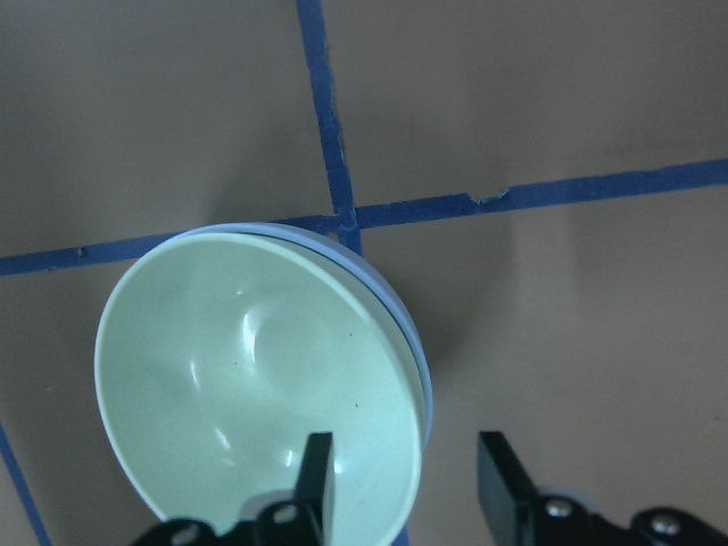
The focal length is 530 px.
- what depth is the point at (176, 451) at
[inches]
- 8.9 in
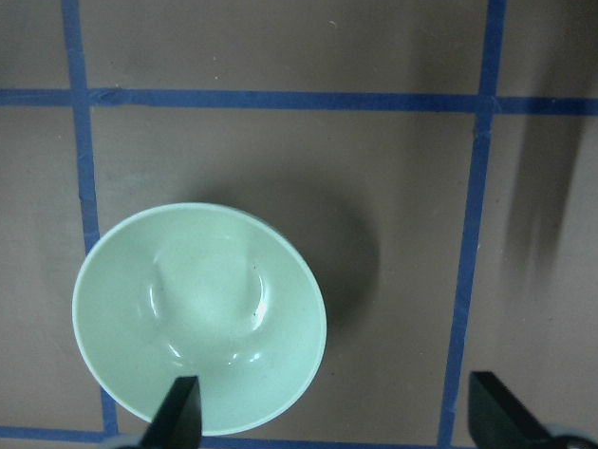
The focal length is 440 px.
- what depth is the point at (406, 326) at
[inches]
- 11.2 in
